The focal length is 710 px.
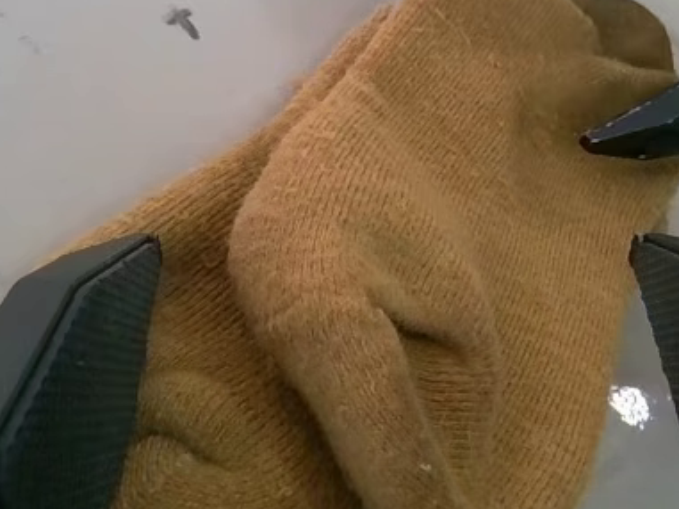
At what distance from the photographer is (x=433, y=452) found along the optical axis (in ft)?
0.31

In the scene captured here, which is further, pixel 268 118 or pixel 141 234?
pixel 268 118

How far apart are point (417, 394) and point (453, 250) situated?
25 mm

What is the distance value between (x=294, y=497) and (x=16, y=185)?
0.07 m

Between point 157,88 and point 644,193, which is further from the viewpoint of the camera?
point 644,193

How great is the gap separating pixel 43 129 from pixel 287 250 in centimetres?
5.1

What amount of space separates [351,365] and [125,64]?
0.258 ft

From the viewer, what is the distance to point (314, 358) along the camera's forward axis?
0.09 metres

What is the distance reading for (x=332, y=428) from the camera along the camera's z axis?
0.305 feet

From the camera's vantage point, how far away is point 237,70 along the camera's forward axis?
0.487 ft

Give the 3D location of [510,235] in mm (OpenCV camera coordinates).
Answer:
(34, -4, 142)

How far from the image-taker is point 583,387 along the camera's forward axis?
12.8cm

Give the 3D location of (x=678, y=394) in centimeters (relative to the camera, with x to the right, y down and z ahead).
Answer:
(4.4, 1.8, 9.2)

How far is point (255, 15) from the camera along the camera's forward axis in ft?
0.52

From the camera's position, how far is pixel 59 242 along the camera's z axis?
109 millimetres

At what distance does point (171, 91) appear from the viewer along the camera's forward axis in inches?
5.35

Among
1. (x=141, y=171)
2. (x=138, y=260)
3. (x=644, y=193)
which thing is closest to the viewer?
(x=138, y=260)

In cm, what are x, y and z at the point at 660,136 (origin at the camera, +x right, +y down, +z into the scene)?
(7.7, -2.9, 16.7)

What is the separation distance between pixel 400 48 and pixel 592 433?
0.269 feet

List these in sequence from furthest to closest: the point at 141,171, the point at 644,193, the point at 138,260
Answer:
the point at 644,193 → the point at 141,171 → the point at 138,260

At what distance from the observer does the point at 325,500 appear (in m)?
0.10

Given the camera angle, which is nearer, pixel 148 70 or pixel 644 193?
pixel 148 70

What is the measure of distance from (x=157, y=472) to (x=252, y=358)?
22mm
